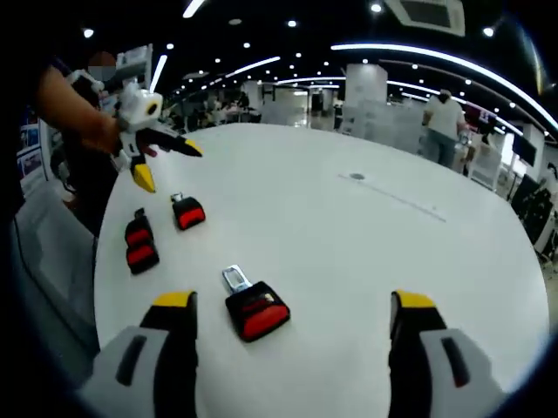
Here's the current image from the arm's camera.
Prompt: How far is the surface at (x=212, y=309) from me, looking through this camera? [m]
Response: 0.165 metres

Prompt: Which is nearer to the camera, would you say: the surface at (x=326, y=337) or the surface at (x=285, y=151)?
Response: The surface at (x=326, y=337)

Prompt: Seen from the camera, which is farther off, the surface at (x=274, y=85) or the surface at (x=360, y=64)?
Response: The surface at (x=274, y=85)

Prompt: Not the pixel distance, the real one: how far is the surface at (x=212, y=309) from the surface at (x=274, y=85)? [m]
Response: 6.742 metres

